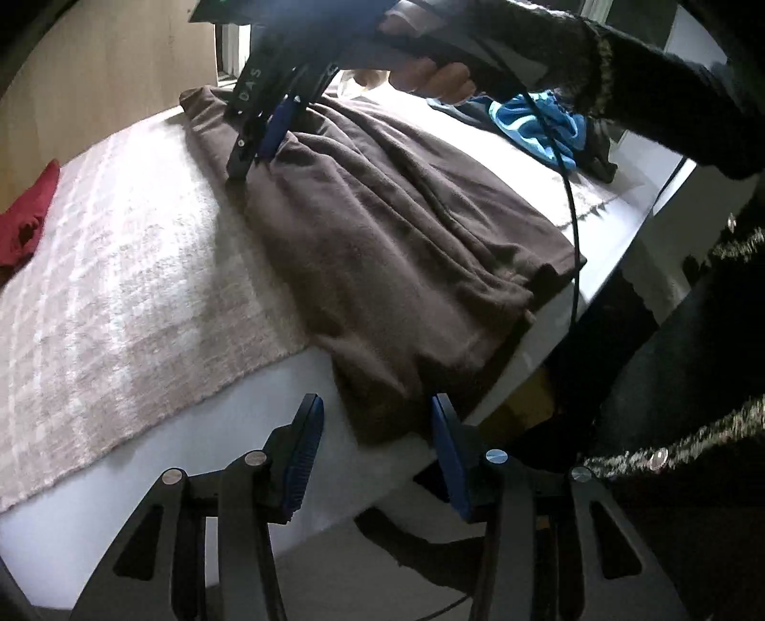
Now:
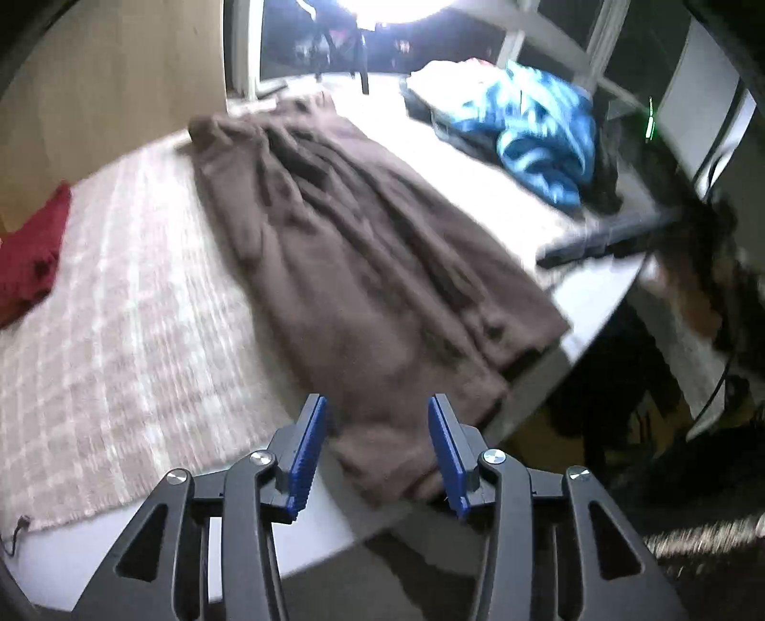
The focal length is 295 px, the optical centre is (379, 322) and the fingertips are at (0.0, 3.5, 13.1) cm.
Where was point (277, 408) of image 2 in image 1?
[265, 332]
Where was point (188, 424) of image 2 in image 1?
[160, 363]
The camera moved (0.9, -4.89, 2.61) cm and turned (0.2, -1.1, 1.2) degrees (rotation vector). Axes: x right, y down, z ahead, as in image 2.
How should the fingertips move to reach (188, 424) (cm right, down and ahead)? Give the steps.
In image 1: (160, 363)
Lens distortion: too large to triangulate
Estimated depth ≈ 16.3 cm
Right of the camera ≈ -13.2 cm
Down from the camera ≈ 7.0 cm
Offset = (right, down, depth) − fingertips = (-13.2, 7.0, 16.3) − (0.0, 3.5, 13.1) = (-13.2, 3.5, 3.2) cm
Would the fingertips close on that exact spot? no
